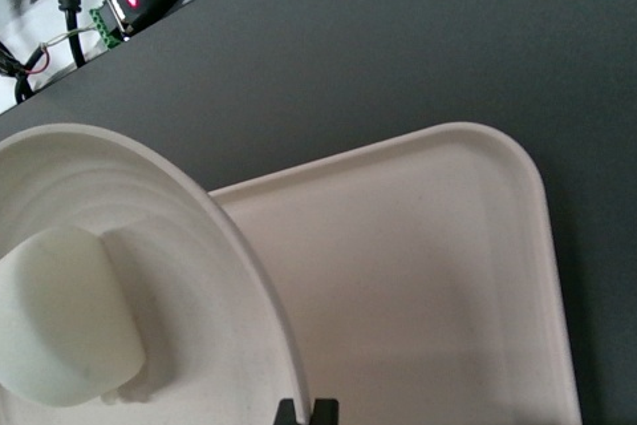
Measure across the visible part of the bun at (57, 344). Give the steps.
Actual size ≈ 5.8 cm
Endpoints: (17, 246), (83, 404)
Size in pixels = √((83 − 17)² + (404 − 246)²) = 171 px
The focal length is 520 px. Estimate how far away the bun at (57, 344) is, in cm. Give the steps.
Distance from the camera = focal length × actual size / size in pixels = 520 × 5.8 / 171 = 17.6 cm
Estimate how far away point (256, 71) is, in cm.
26.9
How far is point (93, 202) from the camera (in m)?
0.178
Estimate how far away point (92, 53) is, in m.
0.350
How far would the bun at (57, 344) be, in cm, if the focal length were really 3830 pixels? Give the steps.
Distance from the camera = focal length × actual size / size in pixels = 3830 × 5.8 / 171 = 129.9 cm
